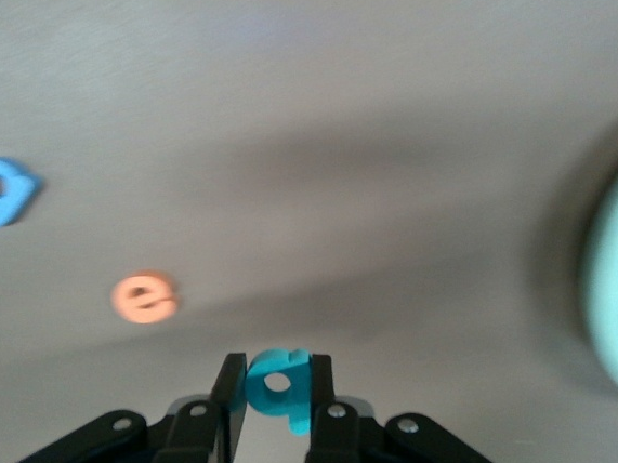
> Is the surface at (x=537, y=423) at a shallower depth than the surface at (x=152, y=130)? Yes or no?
no
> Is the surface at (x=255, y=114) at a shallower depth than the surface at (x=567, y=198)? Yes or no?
yes
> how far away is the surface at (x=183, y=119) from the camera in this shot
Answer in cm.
18.9
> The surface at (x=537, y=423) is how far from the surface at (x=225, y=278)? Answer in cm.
21.8
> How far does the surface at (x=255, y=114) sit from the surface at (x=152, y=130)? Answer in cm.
4.8
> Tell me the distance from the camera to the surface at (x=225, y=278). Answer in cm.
21.3
